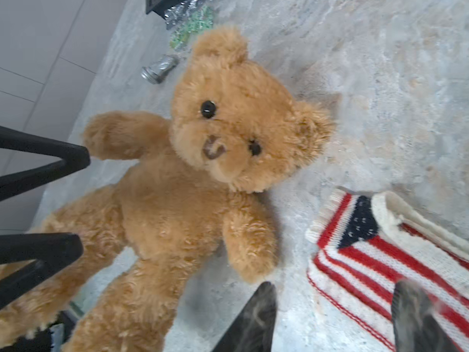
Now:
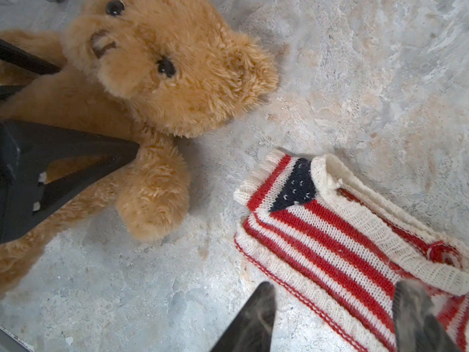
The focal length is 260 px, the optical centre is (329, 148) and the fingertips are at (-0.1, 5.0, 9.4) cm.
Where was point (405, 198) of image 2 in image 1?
out of view
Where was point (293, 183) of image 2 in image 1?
[356, 220]
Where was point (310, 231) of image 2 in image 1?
[377, 266]
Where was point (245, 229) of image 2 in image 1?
[315, 264]
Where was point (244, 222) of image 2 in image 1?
[314, 259]
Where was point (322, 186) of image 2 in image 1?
[384, 223]
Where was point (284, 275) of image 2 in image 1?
[355, 309]
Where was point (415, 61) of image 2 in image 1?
[463, 93]
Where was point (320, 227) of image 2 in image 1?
[386, 262]
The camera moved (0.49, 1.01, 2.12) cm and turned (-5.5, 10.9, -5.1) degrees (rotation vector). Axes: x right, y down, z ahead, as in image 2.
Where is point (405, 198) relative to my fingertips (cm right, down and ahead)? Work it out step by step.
In image 1: out of view, so can't triangulate
Depth by eye: about 19.8 cm
Right of the camera: about 5.8 cm
Down from the camera: about 3.6 cm
Offset = (right, down, depth) - fingertips = (5.8, 3.6, 19.8) - (-0.1, 5.0, 9.4) = (5.9, -1.4, 10.4) cm
Would the fingertips close on that exact spot? no
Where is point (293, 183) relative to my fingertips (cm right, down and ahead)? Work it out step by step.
In image 1: (356, 220)
Lens distortion: small, but non-square pixels can throw off triangulation
Depth by eye: about 19.6 cm
Right of the camera = (x - centre x) * depth / focal length = (293 - 329) * 19.6 / 260 = -2.7 cm
Down from the camera = (y - centre y) * depth / focal length = (183 - 148) * 19.6 / 260 = 2.6 cm
Offset = (right, down, depth) - fingertips = (-2.7, 2.6, 19.6) - (-0.1, 5.0, 9.4) = (-2.6, -2.4, 10.2) cm
Would the fingertips close on that exact spot? no
